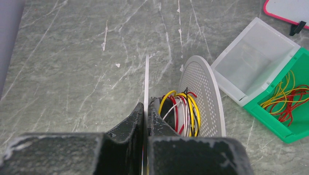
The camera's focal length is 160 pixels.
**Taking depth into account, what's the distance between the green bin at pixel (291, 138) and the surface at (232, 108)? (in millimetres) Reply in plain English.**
Between the green bin at pixel (291, 138) and the surface at (232, 108), the distance is 130 millimeters.

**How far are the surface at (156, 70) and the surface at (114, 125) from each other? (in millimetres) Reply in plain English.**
The real-world distance between the surface at (156, 70) and the surface at (114, 125) is approximately 184 millimeters.

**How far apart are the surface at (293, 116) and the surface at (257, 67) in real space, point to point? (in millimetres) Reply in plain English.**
The surface at (257, 67) lies at a distance from the surface at (293, 116) of about 146 millimeters.

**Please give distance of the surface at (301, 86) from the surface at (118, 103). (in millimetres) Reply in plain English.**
The vector from the surface at (301, 86) to the surface at (118, 103) has a length of 478 millimeters.

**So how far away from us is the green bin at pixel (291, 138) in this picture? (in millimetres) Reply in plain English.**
The green bin at pixel (291, 138) has a depth from the camera of 337 millimeters.

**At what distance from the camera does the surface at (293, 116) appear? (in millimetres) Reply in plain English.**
In camera coordinates, the surface at (293, 116) has a depth of 381 millimeters.

